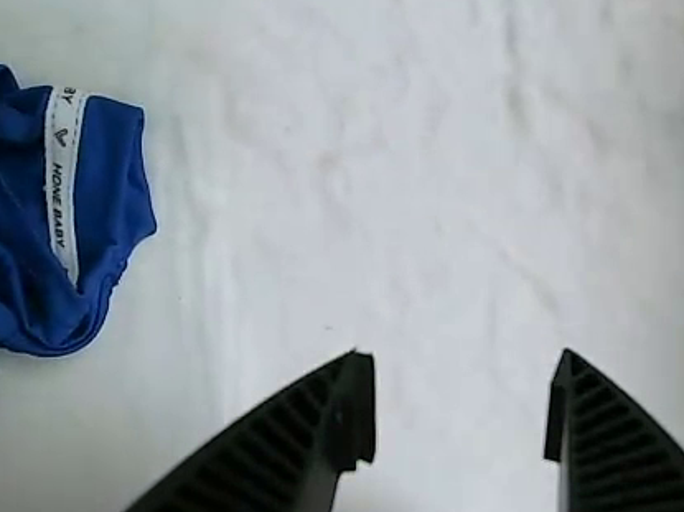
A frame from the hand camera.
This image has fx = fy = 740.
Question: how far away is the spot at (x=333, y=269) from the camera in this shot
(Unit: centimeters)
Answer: 26.0 centimeters.

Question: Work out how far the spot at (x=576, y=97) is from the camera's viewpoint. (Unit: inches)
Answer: 9.4 inches.

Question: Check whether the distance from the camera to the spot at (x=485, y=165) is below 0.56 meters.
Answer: Yes.

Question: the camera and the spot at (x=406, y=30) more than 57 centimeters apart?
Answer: No.

